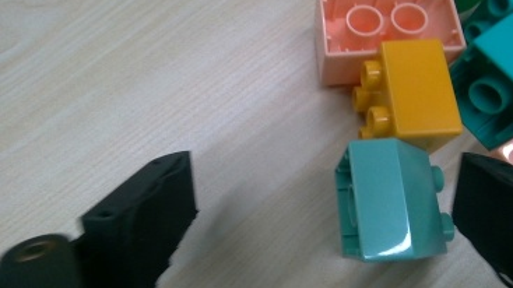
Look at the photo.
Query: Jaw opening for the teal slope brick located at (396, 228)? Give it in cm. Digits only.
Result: 2.9
